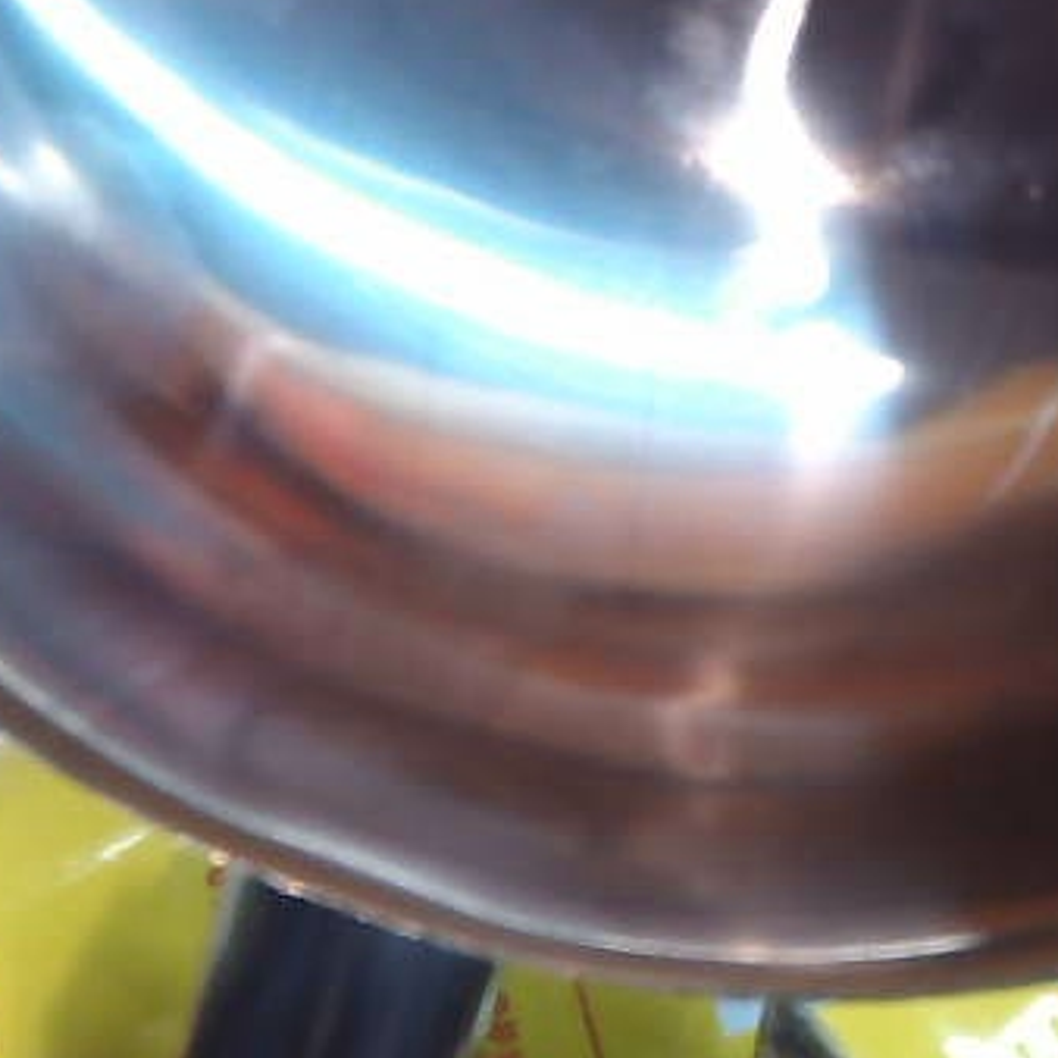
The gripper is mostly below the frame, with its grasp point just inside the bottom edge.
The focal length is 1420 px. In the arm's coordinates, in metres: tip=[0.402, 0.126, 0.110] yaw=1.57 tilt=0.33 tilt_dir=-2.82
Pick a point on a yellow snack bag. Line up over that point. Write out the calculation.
Yellow snack bag: pixel (61, 915)
Going straight down, the gripper lands at: (338, 1009)
Gap right in the image ≈ -0.032 m
Gap up in the image ≈ -0.013 m, ignoring height (the point only appears above the landing spot because of the viewpoint)
Image right, in the arm's axes = (cos(yaw), sin(yaw)) = (cos(1.57), sin(1.57)) = (0.001, 1.000)
Image up, in the arm's axes = (-sin(yaw), cos(yaw)) = (-1.000, 0.001)
Move = gap right * image right + gap up * image up = -0.032 * (0.001, 1.000) + (-0.013) * (-1.000, 0.001) = (0.013, -0.032) m
Target = tip + move = (0.402, 0.126) + (0.013, -0.032) = (0.415, 0.094) m
Length of the move = sqrt(0.013^2 + (-0.032)^2) = 0.035 m
Lined up already (within 0.02 m)? 0.035 >= 0.02, so no
